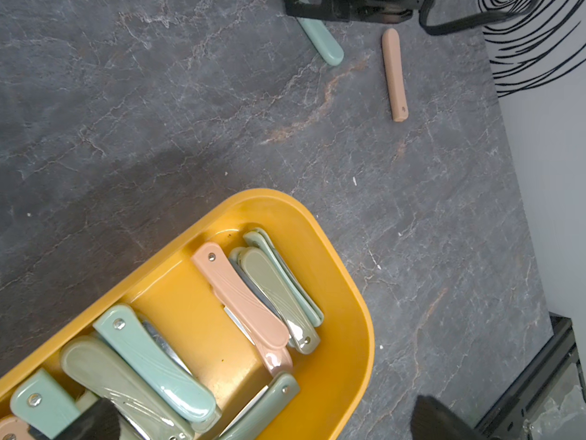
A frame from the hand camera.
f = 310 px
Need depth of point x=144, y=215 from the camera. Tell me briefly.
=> It's 218 mm away.
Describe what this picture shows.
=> A yellow tray holding pink, teal and green folding knives sits on a grey marble-patterned surface, with two more similar items lying outside it and black cables in the top right corner.
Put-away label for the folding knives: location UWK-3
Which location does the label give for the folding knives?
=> The label gives location UWK-3.
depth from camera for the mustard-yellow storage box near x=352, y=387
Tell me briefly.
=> Approximately 229 mm.
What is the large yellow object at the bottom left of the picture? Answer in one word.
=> Tray
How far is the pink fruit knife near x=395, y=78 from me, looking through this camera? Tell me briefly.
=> Roughly 377 mm from the viewpoint.
